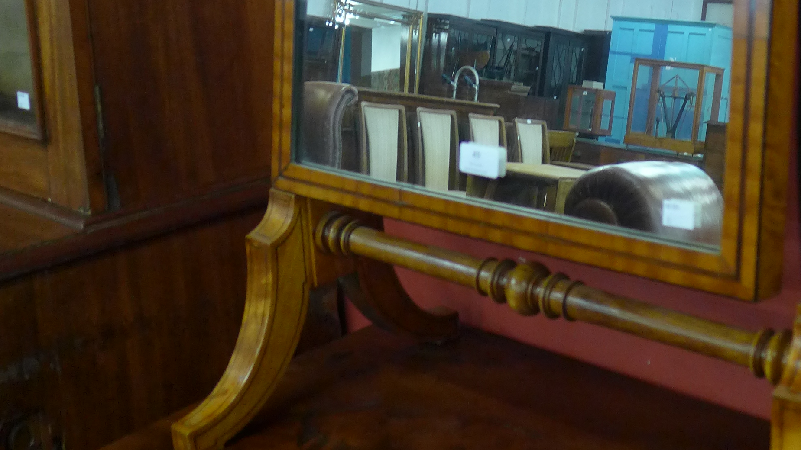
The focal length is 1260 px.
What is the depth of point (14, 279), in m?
1.075
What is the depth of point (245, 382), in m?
1.015
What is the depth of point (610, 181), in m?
0.845
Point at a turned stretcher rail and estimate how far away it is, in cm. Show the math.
Pixel: (556, 294)
Opposite edges: (315, 233), (779, 360)
Size in pixels = √((779 − 315)² + (360 − 233)²) = 481 px
Physical size ≈ 33.4 cm
Depth = focal length × physical size ÷ size in pixels = 1260 × 33.4 ÷ 481 = 87.5 cm
